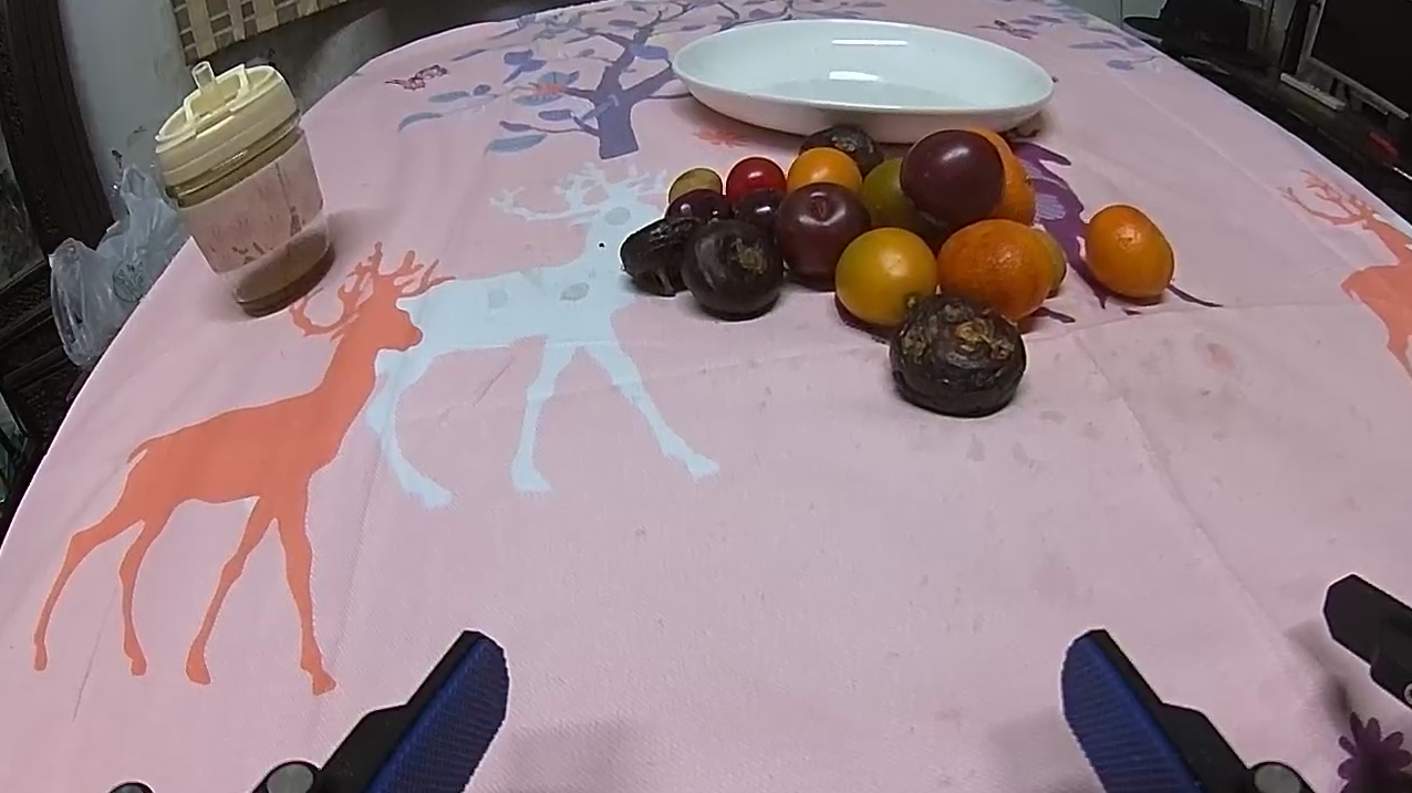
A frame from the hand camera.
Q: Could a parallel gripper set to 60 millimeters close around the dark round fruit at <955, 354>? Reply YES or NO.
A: YES
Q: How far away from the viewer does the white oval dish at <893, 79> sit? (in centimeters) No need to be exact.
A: 45 centimeters
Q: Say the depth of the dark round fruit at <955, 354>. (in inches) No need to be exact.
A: 8 inches
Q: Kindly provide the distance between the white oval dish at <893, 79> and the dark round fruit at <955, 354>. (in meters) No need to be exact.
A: 0.35 meters
